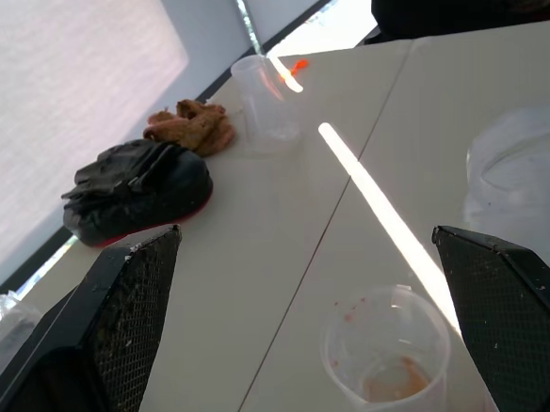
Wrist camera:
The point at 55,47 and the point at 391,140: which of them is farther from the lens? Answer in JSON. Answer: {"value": "point at 55,47"}
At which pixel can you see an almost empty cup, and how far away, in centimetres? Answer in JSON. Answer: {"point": [386, 356], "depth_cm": 27.1}
